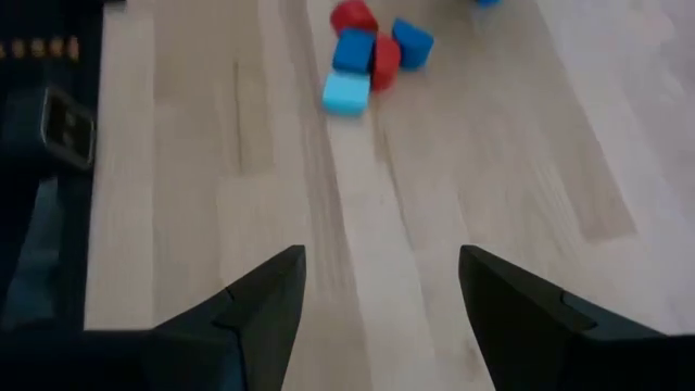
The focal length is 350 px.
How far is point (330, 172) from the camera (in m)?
0.283
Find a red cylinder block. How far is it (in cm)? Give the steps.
Pixel: (351, 15)
Endpoints: (330, 19), (371, 15)
Span in pixels = sqrt((371 - 330)^2 + (19 - 15)^2) = 41 px
True span: about 3.8 cm
Distance = focal length * true span / span in pixels = 350 * 3.8 / 41 = 32.4 cm
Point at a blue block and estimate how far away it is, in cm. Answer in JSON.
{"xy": [416, 41], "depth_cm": 29.4}
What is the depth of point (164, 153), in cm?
27.8
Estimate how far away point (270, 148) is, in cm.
28.6
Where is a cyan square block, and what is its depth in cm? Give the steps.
Pixel: (345, 88)
Endpoints: (324, 92), (368, 96)
Span in pixels = sqrt((368 - 324)^2 + (96 - 92)^2) = 44 px
True span: about 3.6 cm
Distance = focal length * true span / span in pixels = 350 * 3.6 / 44 = 28.6 cm
